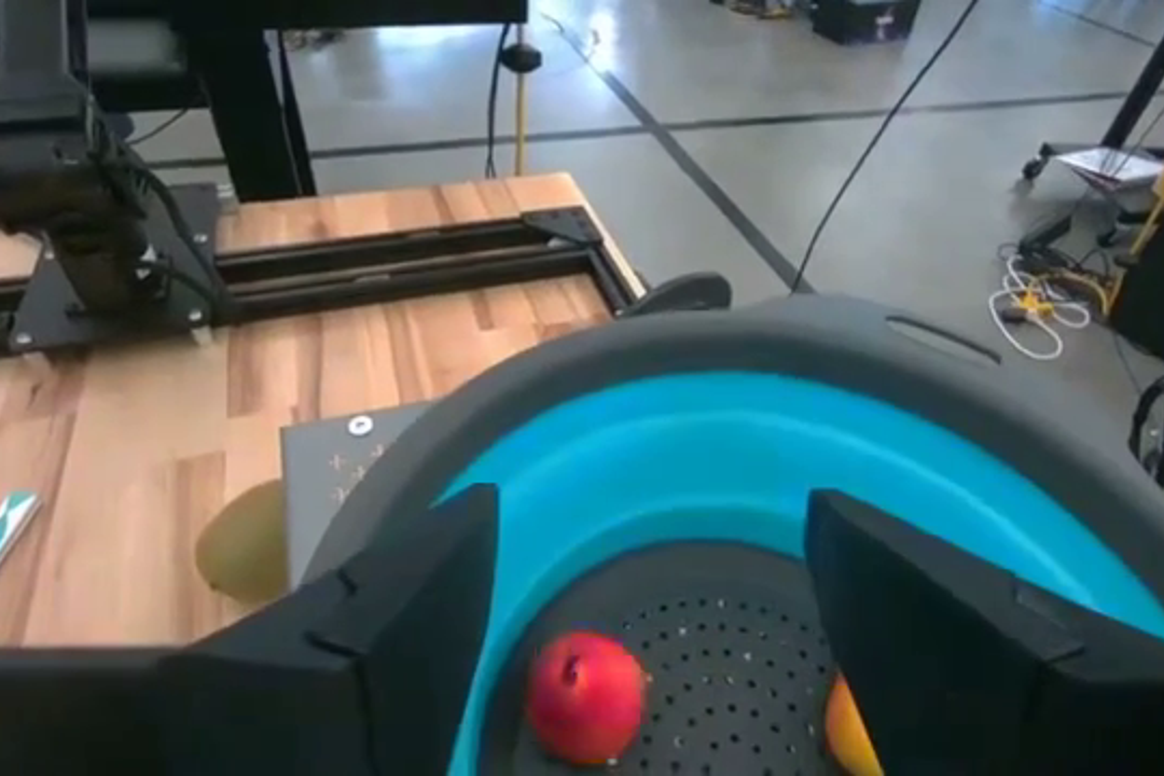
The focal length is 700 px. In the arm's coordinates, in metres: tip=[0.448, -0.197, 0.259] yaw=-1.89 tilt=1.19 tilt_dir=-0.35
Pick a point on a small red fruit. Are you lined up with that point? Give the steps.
Small red fruit: at (587, 695)
Going straight down, the gripper lands at: (610, 760)
Offset right in the picture: about -0.007 m
Offset up in the picture: about 0.012 m
Picture right, in the arm's axes = (cos(yaw), sin(yaw)) = (cos(-1.89), sin(-1.89)) = (-0.314, -0.949)
Picture up, in the arm's axes = (-sin(yaw), cos(yaw)) = (0.949, -0.314)
Move = offset right * picture right + offset up * picture up = -0.007 * (-0.314, -0.949) + 0.012 * (0.949, -0.314) = (0.014, 0.003) m
Goal = tip + move = (0.448, -0.197) + (0.014, 0.003) = (0.462, -0.194) m
Distance to move = sqrt(0.014^2 + 0.003^2) = 0.014 m
Lined up (within 0.02 m)? 0.014 < 0.02, so yes
